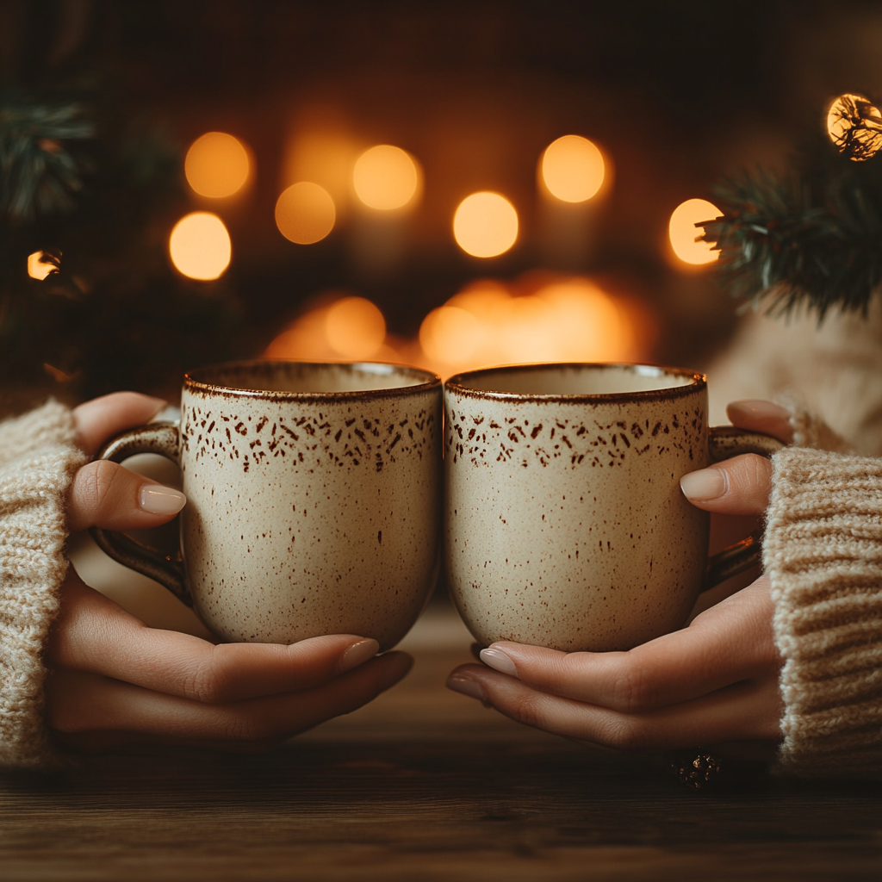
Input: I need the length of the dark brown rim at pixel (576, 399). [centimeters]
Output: about 8.8 cm
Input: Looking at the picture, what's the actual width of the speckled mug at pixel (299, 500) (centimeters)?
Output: about 9.2 cm
